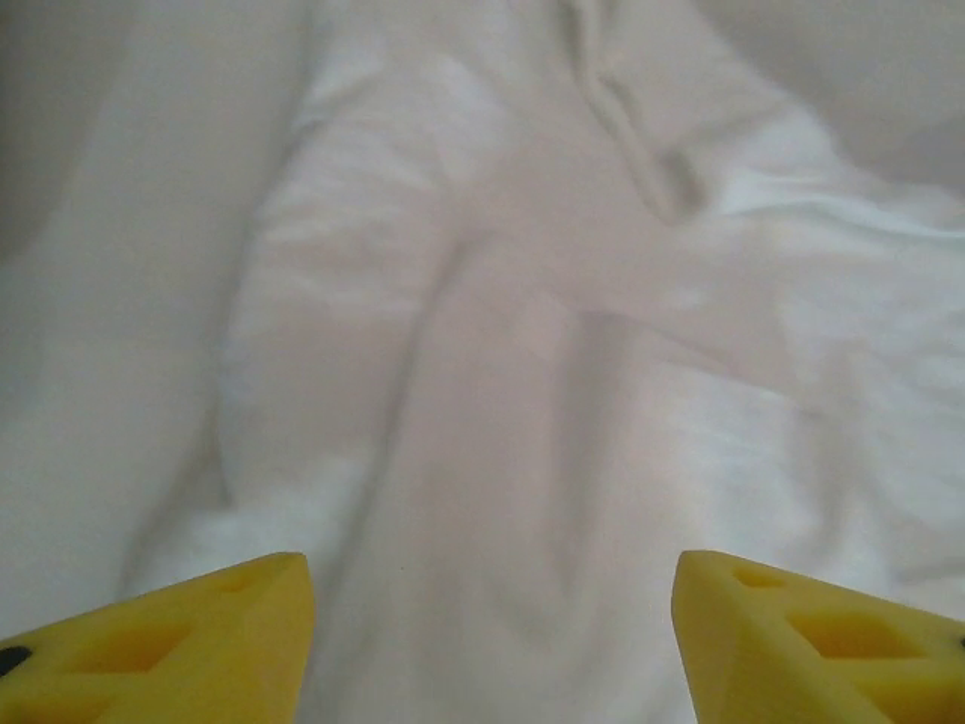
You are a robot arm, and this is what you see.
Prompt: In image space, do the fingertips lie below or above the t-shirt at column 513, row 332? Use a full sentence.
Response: The fingertips appear below the t-shirt at column 513, row 332 in the shot.

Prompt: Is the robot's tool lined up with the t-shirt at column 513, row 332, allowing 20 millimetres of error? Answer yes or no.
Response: Yes

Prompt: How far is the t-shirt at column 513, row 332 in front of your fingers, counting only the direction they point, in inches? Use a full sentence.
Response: The t-shirt at column 513, row 332 lies ahead of the gripper tips, along the gripper axis, by 4.2 inches.

